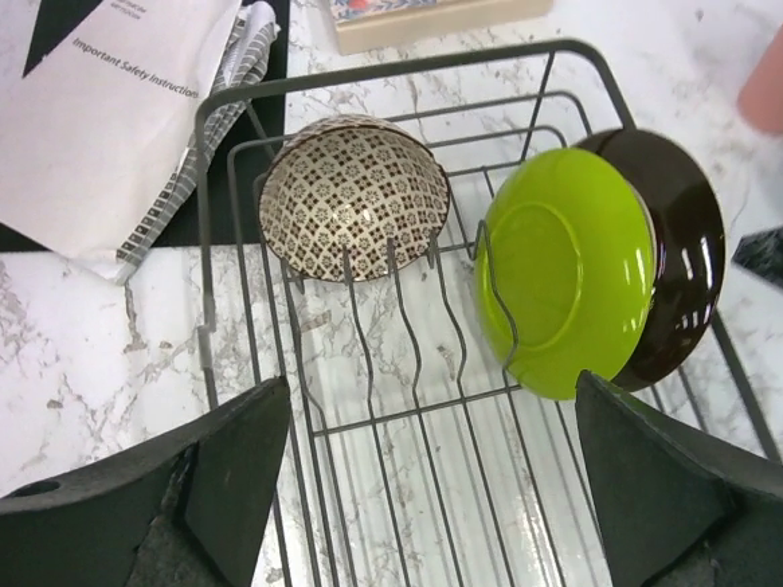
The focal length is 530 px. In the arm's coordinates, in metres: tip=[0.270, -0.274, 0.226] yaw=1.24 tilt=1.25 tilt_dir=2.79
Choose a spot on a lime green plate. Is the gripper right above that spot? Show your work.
Lime green plate: at (571, 247)
Spot straight below the gripper: (417, 468)
Error right in the picture ≈ 0.079 m
Error up in the picture ≈ 0.102 m
Picture right, in the arm's axes = (cos(yaw), sin(yaw)) = (cos(1.24), sin(1.24)) = (0.325, 0.946)
Picture up, in the arm's axes = (-sin(yaw), cos(yaw)) = (-0.946, 0.325)
Move = error right × picture right + error up × picture up = 0.079 × (0.325, 0.946) + 0.102 × (-0.946, 0.325) = (-0.071, 0.108) m
Target = tip + move = (0.270, -0.274) + (-0.071, 0.108) = (0.199, -0.166) m
Distance to move = √((-0.071)² + 0.108²) = 0.129 m
Lined up (within 0.02 m)? 0.129 ≥ 0.02, so no
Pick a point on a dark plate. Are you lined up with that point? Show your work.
Dark plate: at (676, 191)
Spot straight below the gripper: (417, 468)
Error right in the picture ≈ 0.127 m
Error up in the picture ≈ 0.122 m
Picture right, in the arm's axes = (cos(yaw), sin(yaw)) = (cos(1.24), sin(1.24)) = (0.325, 0.946)
Picture up, in the arm's axes = (-sin(yaw), cos(yaw)) = (-0.946, 0.325)
Move = error right × picture right + error up × picture up = 0.127 × (0.325, 0.946) + 0.122 × (-0.946, 0.325) = (-0.074, 0.160) m
Target = tip + move = (0.270, -0.274) + (-0.074, 0.160) = (0.196, -0.114) m
Distance to move = √((-0.074)² + 0.160²) = 0.176 m
Lined up (within 0.02 m)? 0.176 ≥ 0.02, so no
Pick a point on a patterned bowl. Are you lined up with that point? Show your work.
Patterned bowl: at (353, 184)
Spot straight below the gripper: (417, 468)
Error right in the picture ≈ -0.047 m
Error up in the picture ≈ 0.183 m
Picture right, in the arm's axes = (cos(yaw), sin(yaw)) = (cos(1.24), sin(1.24)) = (0.325, 0.946)
Picture up, in the arm's axes = (-sin(yaw), cos(yaw)) = (-0.946, 0.325)
Move = error right × picture right + error up × picture up = -0.047 × (0.325, 0.946) + 0.183 × (-0.946, 0.325) = (-0.188, 0.015) m
Target = tip + move = (0.270, -0.274) + (-0.188, 0.015) = (0.082, -0.259) m
Distance to move = √((-0.188)² + 0.015²) = 0.189 m
Lined up (within 0.02 m)? 0.189 ≥ 0.02, so no
